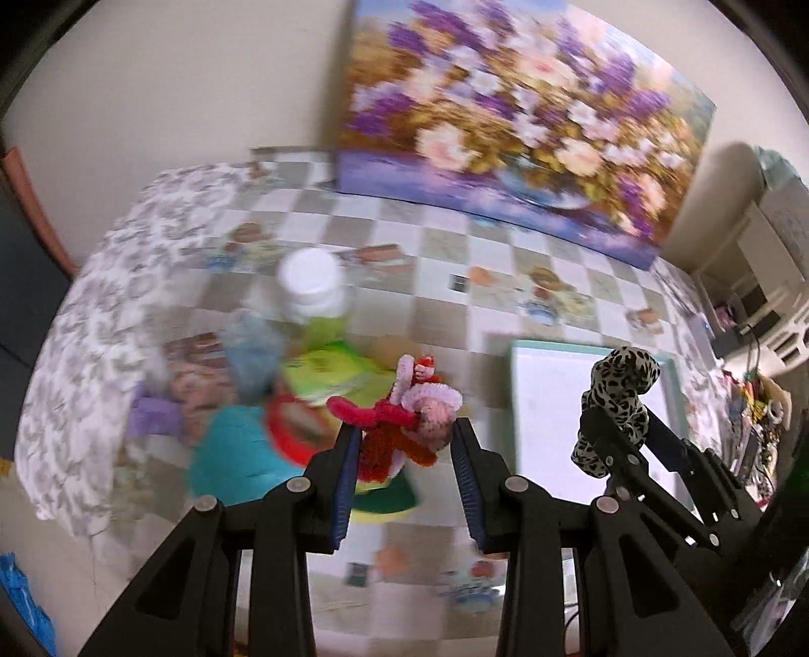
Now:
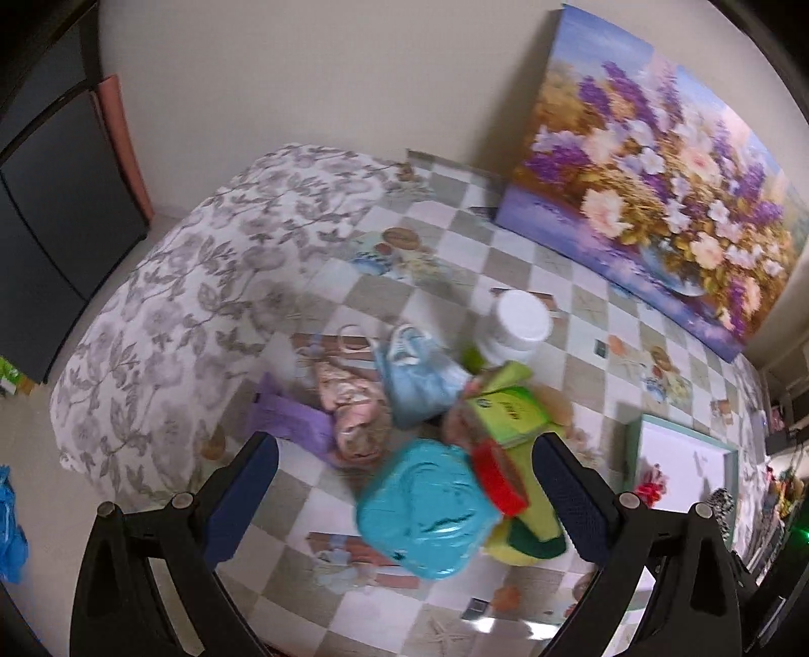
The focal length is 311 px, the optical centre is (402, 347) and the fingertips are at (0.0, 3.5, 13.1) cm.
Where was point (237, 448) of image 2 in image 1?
[139, 452]
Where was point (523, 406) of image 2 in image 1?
[338, 358]
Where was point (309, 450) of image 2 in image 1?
[176, 437]
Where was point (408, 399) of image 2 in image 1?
[245, 375]
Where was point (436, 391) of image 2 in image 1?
[263, 363]
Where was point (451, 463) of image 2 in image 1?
[249, 422]
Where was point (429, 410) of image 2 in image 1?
[261, 381]
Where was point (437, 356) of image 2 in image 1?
[262, 331]
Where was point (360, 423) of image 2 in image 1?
[198, 406]
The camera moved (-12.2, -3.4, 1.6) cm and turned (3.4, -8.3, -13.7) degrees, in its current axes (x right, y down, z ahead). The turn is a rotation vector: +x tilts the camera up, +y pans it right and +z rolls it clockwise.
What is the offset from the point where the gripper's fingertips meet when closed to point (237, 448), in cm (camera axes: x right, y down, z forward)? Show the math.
Match in image 1: (139, 452)
Lens distortion: too large to triangulate
Depth by eye ≈ 25.4 cm
Right of the camera ≈ -15.7 cm
Down from the camera ≈ 9.6 cm
From the fingertips = (right, down, depth) − fingertips = (-15.7, 9.6, 25.4) − (0.0, 3.5, 13.1) = (-15.7, 6.1, 12.3) cm
If I closed now, would that point be between the fingertips? no
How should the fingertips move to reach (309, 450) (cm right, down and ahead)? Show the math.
Match in image 1: (176, 437)
Lens distortion: too large to triangulate
Depth by eye ≈ 25.4 cm
Right of the camera ≈ -8.2 cm
Down from the camera ≈ 9.0 cm
From the fingertips = (right, down, depth) − fingertips = (-8.2, 9.0, 25.4) − (0.0, 3.5, 13.1) = (-8.2, 5.5, 12.3) cm
If I closed now, would that point be between the fingertips? no
